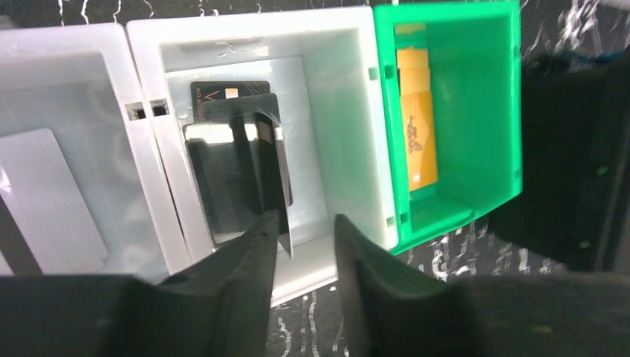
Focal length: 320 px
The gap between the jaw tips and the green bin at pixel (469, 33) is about 20 centimetres.
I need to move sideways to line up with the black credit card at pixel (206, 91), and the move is 6 centimetres to the left.
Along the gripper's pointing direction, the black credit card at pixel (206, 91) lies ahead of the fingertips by 10 centimetres.
